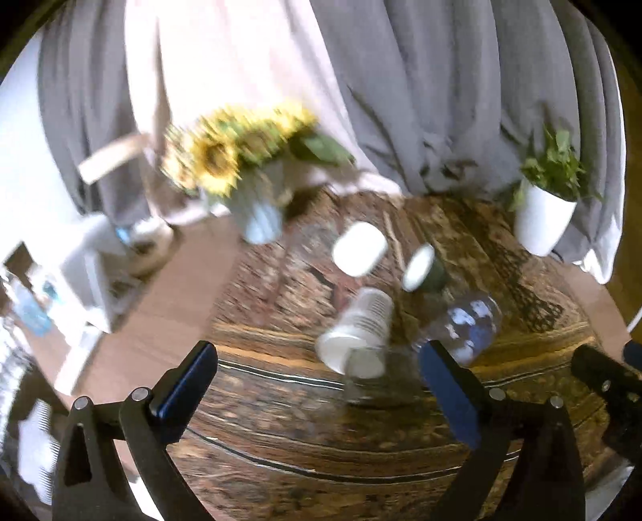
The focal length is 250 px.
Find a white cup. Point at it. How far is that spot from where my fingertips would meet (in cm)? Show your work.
Where the fingertips would meet: at (317, 336), depth: about 13.1 cm
White cup: at (362, 328), depth: about 23.6 cm
Ahead = object depth - fingertip depth = 23.6 - 13.1 = 10.5 cm
Right of the fingertips: about 4.3 cm
Down from the fingertips: about 2.1 cm
Straight-line distance = sqrt(ahead^2 + right^2 + down^2) = sqrt(10.5^2 + 4.3^2 + 2.1^2) = 11.5 cm
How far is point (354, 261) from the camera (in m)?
0.367
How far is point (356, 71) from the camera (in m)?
0.361
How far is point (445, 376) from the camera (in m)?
0.082
